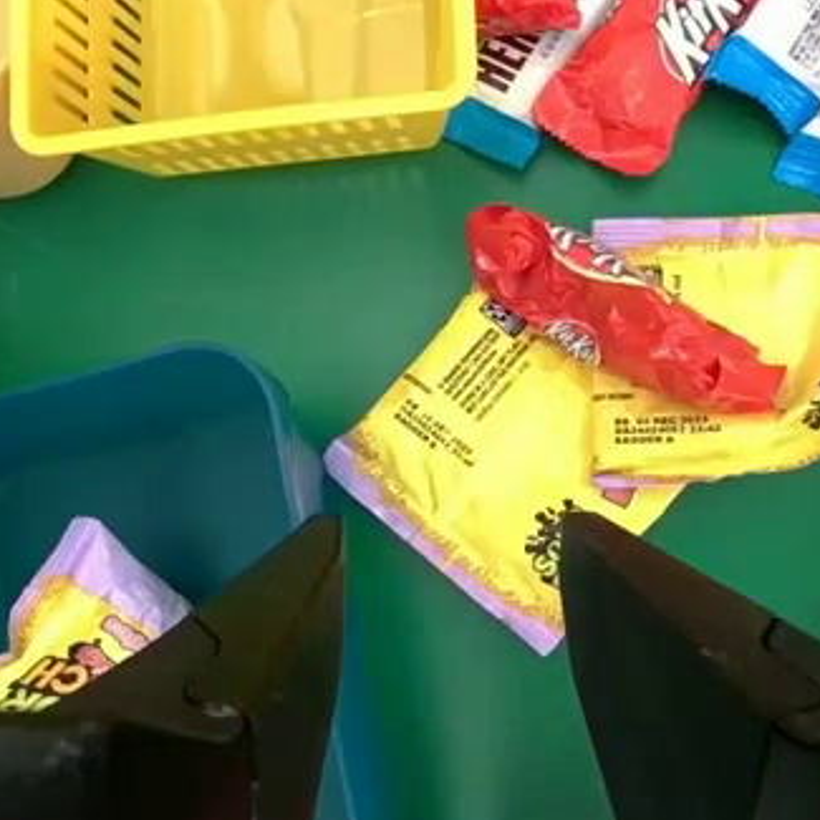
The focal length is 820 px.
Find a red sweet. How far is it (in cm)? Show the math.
Position in the image: (621, 329)
Edges: (467, 225), (766, 412)
Size in the image = sqrt((766 - 467)^2 + (412 - 225)^2) = 353 px
Actual size ≈ 8.7 cm
Distance from the camera = focal length * actual size / size in the image = 820 * 8.7 / 353 = 20.2 cm
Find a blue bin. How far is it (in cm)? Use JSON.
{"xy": [44, 465], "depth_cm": 24.7}
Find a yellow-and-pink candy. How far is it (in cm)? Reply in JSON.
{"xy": [54, 632], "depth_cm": 20.0}
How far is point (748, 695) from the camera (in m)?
0.060
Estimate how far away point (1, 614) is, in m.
0.247
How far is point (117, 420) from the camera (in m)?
0.217
